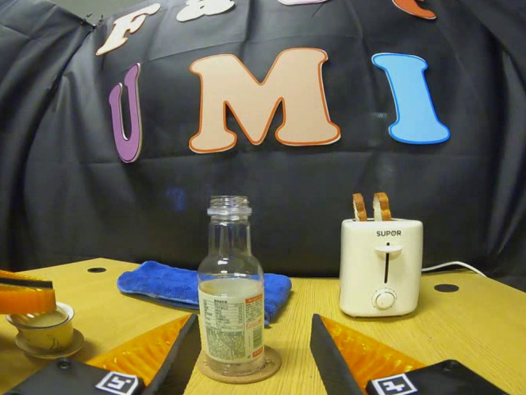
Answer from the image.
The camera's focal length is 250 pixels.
> Which is at a greater distance from the camera, the white toaster @ (x=382, y=268) or the coaster @ (x=239, y=370)?
The white toaster
> Report the depth value at the bottle @ (x=232, y=300). Give it in millimeters.
204 millimetres
> Let me know whether the bottle @ (x=232, y=300) exceeds 97 millimetres in width. Reply YES or NO.
NO
